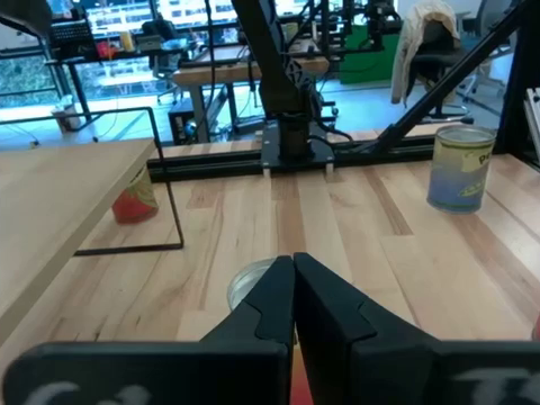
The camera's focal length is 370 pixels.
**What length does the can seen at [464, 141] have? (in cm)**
11.3

